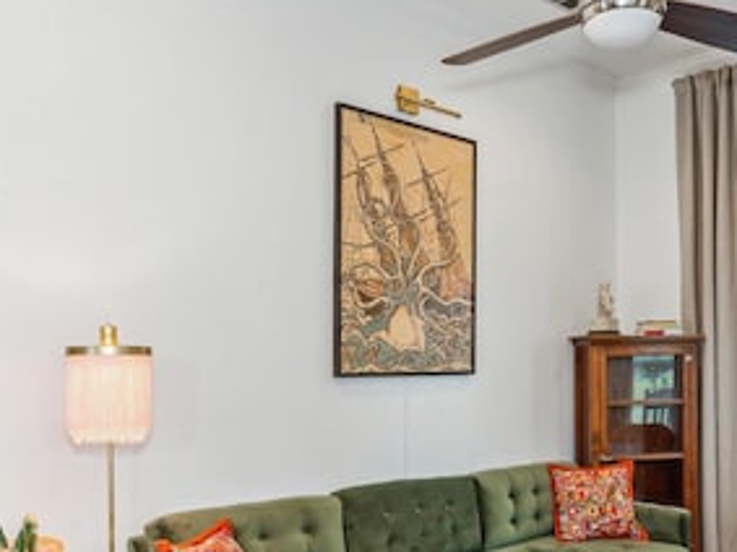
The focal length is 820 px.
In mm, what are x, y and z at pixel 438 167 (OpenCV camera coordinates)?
(387, -565, 4474)

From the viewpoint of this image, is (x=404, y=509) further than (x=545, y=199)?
No

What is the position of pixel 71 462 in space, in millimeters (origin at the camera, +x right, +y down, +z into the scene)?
(-1091, 697, 3074)

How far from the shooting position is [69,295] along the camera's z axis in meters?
3.12

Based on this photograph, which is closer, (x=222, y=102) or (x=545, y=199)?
(x=222, y=102)

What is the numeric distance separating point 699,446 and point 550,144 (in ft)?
6.83

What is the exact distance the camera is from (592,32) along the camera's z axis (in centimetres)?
261

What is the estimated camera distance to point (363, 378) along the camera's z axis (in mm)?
4054

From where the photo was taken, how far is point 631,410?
496 cm

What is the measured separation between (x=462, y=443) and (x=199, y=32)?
8.05 feet

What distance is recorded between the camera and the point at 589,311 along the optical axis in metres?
5.35

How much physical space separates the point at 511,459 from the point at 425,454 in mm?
703

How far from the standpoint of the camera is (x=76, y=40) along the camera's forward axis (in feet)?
10.6

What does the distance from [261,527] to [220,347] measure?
77 centimetres

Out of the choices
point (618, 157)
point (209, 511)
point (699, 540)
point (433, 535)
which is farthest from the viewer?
point (618, 157)

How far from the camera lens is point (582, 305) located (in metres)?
5.30

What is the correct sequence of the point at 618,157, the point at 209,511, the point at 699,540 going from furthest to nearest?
the point at 618,157 > the point at 699,540 > the point at 209,511

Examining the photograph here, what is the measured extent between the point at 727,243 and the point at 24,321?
3.89 m

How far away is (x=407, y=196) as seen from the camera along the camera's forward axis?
429 cm

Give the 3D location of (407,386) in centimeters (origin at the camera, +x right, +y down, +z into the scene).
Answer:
(21, 58, 426)

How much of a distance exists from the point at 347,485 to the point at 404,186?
1.54 meters

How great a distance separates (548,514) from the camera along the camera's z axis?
440cm

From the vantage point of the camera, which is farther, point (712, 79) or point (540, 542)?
point (712, 79)
